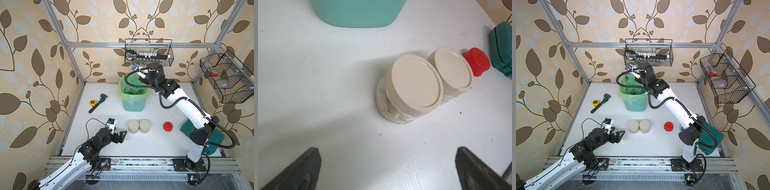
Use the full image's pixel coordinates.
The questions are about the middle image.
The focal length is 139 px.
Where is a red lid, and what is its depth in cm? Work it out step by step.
Pixel: (475, 60)
Opposite edges: (470, 49), (484, 71)
Size in pixels = √((484 − 470)² + (71 − 49)²) = 26 px
True size ≈ 6.3 cm
Distance from the camera = focal length × true size / size in pixels = 139 × 6.3 / 26 = 33.7 cm
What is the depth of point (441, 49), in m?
0.23
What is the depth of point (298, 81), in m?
0.19
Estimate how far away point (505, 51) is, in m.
0.39
